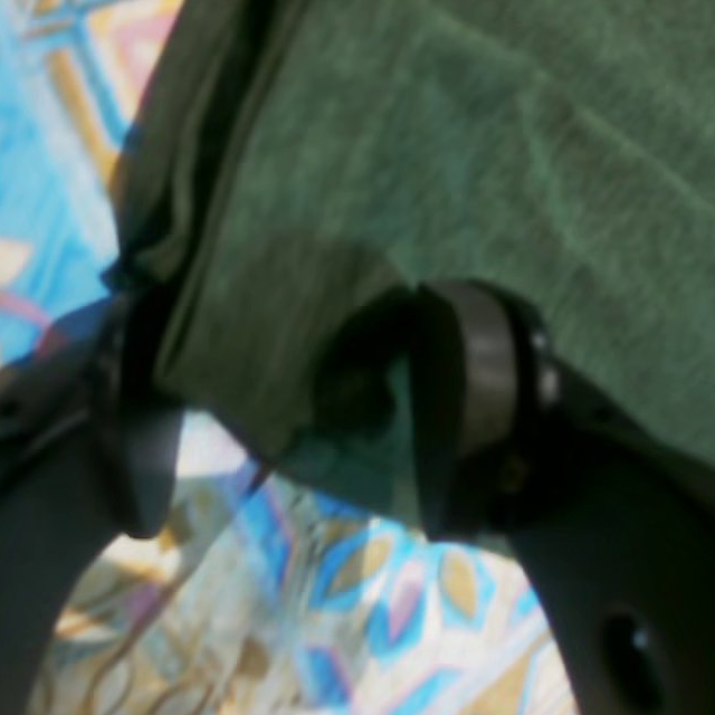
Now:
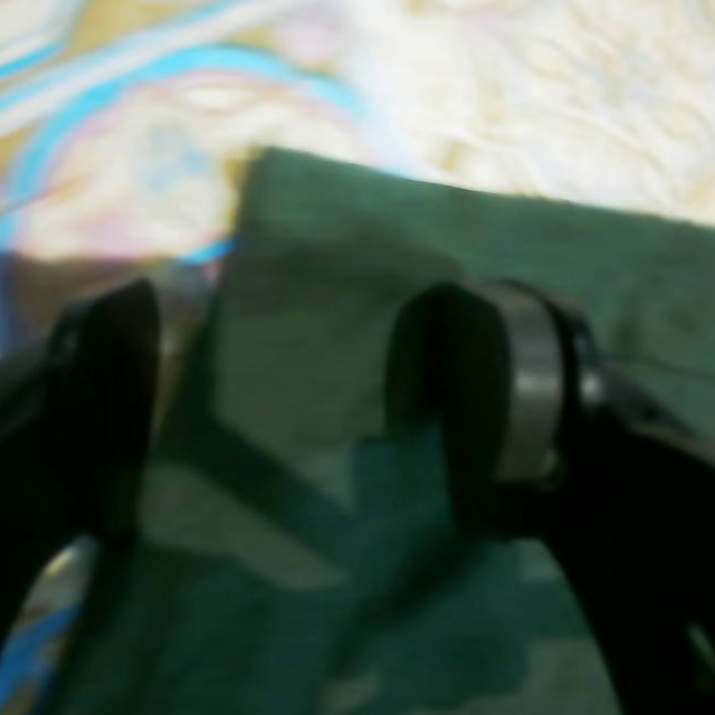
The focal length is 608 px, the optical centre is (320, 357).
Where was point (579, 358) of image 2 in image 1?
on the gripper
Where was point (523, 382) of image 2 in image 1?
moved
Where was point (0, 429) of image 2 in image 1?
on the gripper
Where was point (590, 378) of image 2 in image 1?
on the gripper
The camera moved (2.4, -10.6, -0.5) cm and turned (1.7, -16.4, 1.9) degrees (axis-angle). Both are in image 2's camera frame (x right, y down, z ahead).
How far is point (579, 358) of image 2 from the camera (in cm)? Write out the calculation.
Same point in image 1: it moves with the camera, so can't triangulate
Estimated depth ≈ 7.8 cm
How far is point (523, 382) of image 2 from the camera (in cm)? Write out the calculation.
Same point in image 1: it moved, so can't triangulate
Estimated depth ≈ 7.7 cm
